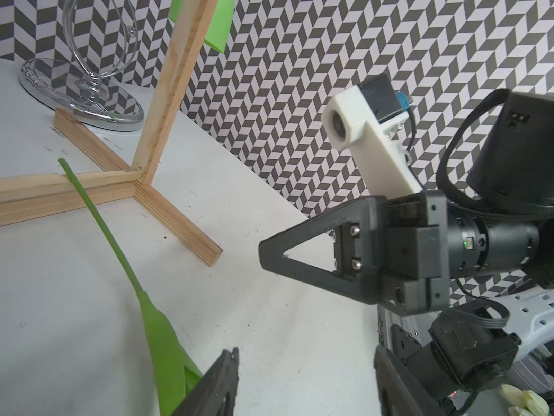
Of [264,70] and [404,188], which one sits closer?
[404,188]

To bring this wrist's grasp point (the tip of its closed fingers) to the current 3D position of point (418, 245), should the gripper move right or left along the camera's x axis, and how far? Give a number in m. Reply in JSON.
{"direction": "right", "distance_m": 0.068}

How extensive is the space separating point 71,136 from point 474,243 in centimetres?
44.0

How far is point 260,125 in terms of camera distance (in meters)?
0.604

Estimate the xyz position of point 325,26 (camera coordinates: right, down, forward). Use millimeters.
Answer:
(106, -355, 505)

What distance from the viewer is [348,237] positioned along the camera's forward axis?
14.7 centimetres

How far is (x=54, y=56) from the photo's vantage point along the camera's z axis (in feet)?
1.418

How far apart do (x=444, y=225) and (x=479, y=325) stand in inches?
9.28

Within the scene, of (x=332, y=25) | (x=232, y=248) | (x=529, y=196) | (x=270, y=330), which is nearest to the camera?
(x=529, y=196)

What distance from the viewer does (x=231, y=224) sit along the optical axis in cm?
38.8

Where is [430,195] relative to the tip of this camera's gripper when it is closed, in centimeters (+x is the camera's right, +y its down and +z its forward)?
(7.5, -6.3, 2.8)

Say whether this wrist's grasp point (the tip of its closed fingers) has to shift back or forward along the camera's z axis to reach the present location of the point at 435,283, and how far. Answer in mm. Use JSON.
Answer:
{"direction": "forward", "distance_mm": 19}

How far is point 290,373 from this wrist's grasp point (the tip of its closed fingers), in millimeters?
193

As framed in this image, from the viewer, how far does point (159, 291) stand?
0.241 meters

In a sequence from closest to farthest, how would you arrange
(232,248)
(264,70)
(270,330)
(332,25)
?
(270,330), (232,248), (332,25), (264,70)

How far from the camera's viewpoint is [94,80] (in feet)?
1.355

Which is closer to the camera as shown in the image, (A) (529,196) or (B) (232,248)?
(A) (529,196)

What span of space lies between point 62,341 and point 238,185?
1.151 ft

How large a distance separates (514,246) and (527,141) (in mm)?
63

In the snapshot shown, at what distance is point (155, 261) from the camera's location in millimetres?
265

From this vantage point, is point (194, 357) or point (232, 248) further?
point (232, 248)

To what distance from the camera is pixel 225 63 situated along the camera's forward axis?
1.940 ft

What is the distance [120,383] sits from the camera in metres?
0.174

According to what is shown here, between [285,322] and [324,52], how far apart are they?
516 mm

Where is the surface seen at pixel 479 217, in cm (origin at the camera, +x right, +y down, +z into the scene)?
(13.4, 0.6, 14.4)

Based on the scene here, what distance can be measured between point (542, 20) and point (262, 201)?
59.4 centimetres

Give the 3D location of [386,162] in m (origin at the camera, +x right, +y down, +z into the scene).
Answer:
(0.076, -0.029, 0.157)
